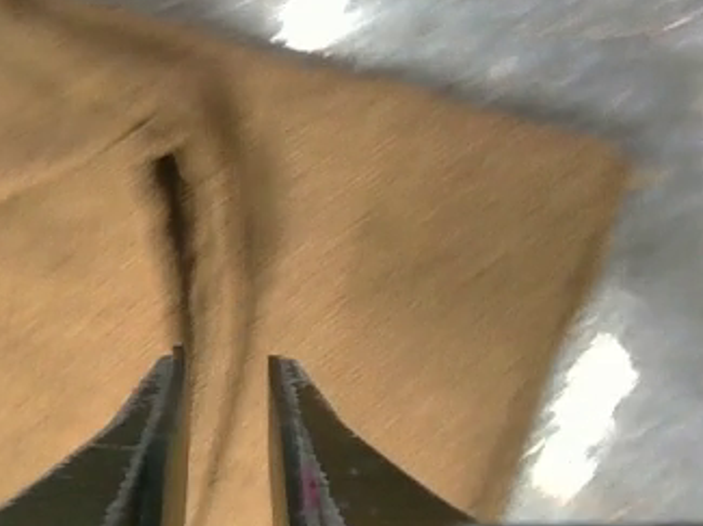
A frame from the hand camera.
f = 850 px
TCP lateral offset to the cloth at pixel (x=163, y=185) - Left: 1.5 centimeters
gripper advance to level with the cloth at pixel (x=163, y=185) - 5.9 centimeters
